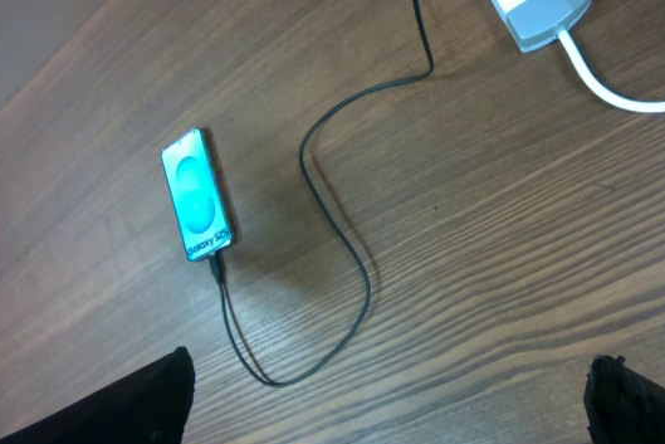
Which direction and how far sideways to align the fingertips with the phone located at (206,232)? Give it in centimeters.
21 cm to the left
The phone located at (206,232) — how far ahead of the fingertips along the approach axis? Give it in centimeters.
About 34 cm
